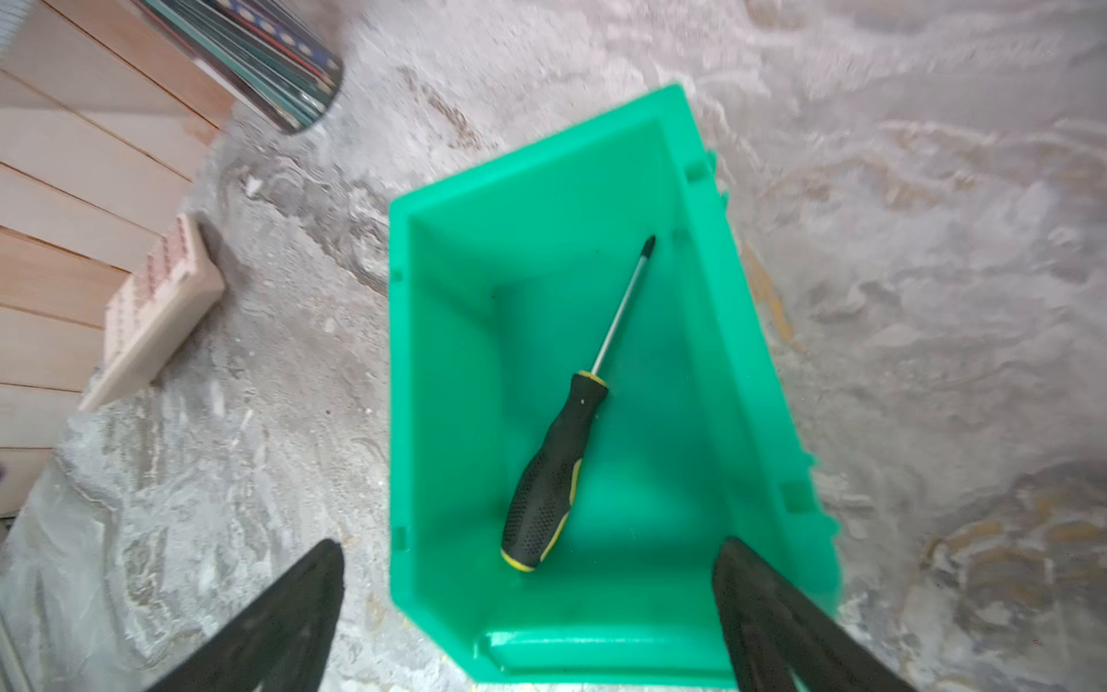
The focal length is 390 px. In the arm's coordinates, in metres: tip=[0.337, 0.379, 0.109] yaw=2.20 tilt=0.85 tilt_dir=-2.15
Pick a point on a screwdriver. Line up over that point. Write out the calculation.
Screwdriver: pixel (554, 473)
Where the gripper would land: (611, 525)
Error right in the image ≈ -0.020 m
Error up in the image ≈ 0.021 m
Image right, in the arm's axes = (cos(yaw), sin(yaw)) = (cos(2.20), sin(2.20)) = (-0.589, 0.808)
Image up, in the arm's axes = (-sin(yaw), cos(yaw)) = (-0.808, -0.589)
Move = error right × image right + error up × image up = -0.020 × (-0.589, 0.808) + 0.021 × (-0.808, -0.589) = (-0.005, -0.029) m
Target = tip + move = (0.337, 0.379) + (-0.005, -0.029) = (0.332, 0.350) m
Distance to move = √((-0.005)² + (-0.029)²) = 0.029 m
Lined up already (within 0.02 m)? 0.029 ≥ 0.02, so no
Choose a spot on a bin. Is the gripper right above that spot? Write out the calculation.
Bin: pixel (443, 390)
Where the gripper would land: (611, 525)
Error right in the image ≈ -0.056 m
Error up in the image ≈ 0.051 m
Image right, in the arm's axes = (cos(yaw), sin(yaw)) = (cos(2.20), sin(2.20)) = (-0.589, 0.808)
Image up, in the arm's axes = (-sin(yaw), cos(yaw)) = (-0.808, -0.589)
Move = error right × image right + error up × image up = -0.056 × (-0.589, 0.808) + 0.051 × (-0.808, -0.589) = (-0.008, -0.075) m
Target = tip + move = (0.337, 0.379) + (-0.008, -0.075) = (0.329, 0.304) m
Distance to move = √((-0.008)² + (-0.075)²) = 0.075 m
Lined up (within 0.02 m)? 0.075 ≥ 0.02, so no
